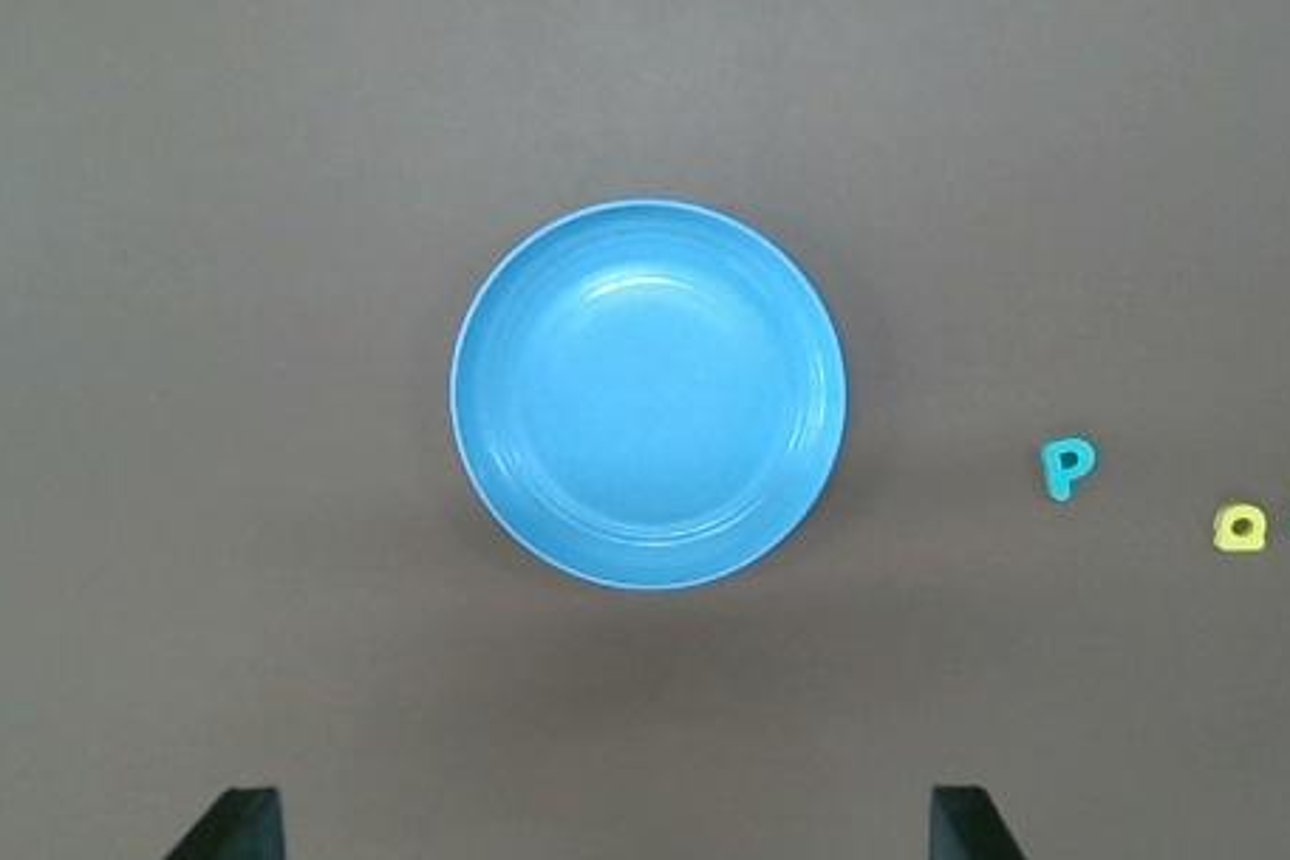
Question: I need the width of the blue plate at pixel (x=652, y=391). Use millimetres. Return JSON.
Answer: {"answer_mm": 199}

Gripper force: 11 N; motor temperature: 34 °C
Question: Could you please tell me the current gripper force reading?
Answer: 11 N

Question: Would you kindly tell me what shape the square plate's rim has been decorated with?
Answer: The plate is actually round, and its rim has no decorative shapes on it.

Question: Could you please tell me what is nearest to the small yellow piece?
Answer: A small teal letter P

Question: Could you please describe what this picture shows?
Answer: A round, empty blue plate sits on a plain grey-brown surface, with a small teal letter P and a small yellow letter-like piece to its right, and two dark gripper tips at the bottom edge.

